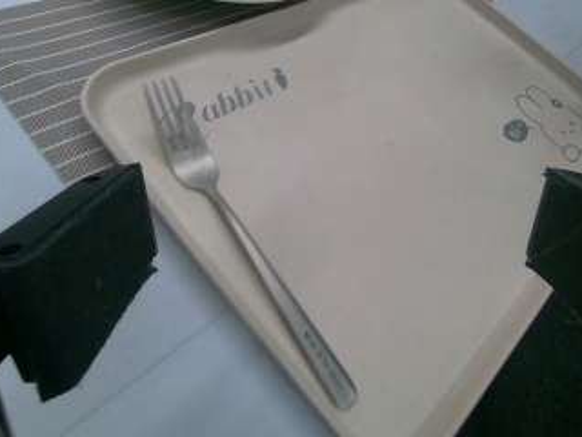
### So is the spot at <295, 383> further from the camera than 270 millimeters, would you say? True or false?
false

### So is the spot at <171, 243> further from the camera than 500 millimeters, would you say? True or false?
false

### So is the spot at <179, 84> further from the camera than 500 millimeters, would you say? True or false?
false

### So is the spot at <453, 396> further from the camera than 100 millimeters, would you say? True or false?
true

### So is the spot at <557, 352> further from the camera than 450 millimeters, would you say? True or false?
false

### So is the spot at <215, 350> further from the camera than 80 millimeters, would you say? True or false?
true

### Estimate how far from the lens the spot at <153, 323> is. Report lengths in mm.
183 millimeters

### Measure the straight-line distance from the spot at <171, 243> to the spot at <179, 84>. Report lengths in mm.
110 millimeters

